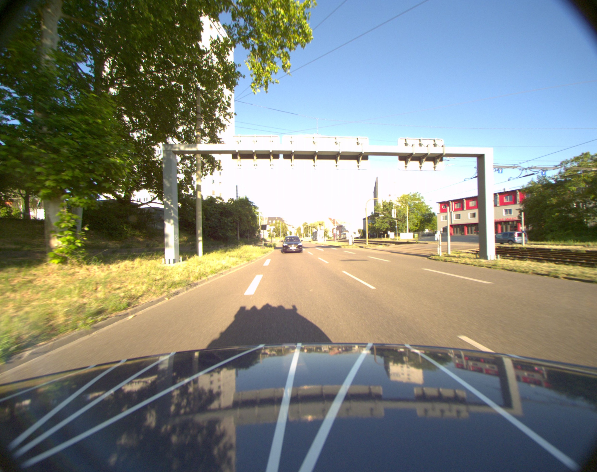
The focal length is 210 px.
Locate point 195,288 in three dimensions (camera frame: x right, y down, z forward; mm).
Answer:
(-3444, 1650, 6922)

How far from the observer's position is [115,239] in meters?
16.5

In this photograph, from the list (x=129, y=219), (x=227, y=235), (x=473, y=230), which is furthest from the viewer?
(x=473, y=230)

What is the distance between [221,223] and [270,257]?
1385cm

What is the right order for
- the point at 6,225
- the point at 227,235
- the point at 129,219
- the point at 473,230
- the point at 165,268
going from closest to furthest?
the point at 165,268, the point at 6,225, the point at 129,219, the point at 227,235, the point at 473,230

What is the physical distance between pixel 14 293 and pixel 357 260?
13134 mm

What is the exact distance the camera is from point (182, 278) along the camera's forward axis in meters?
7.17

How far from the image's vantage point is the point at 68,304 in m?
4.68

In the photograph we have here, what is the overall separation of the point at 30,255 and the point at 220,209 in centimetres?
2025

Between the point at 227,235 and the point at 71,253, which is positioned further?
the point at 227,235

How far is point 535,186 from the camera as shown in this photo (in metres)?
39.5

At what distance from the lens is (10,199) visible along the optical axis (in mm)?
13418

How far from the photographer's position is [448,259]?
40.6 ft

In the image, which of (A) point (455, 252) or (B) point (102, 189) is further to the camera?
(A) point (455, 252)

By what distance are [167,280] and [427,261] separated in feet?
44.3

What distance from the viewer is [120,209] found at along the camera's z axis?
17764mm

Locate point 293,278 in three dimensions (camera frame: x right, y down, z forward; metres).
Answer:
(-0.25, 1.59, 8.24)

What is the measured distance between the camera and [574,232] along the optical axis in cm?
2846

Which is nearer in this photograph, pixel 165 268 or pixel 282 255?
pixel 165 268

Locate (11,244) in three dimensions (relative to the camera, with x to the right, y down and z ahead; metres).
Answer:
(-15.17, 0.31, 11.05)

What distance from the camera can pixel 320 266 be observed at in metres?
11.0

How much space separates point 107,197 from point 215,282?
4.53 metres

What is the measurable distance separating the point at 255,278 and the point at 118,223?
1586 cm
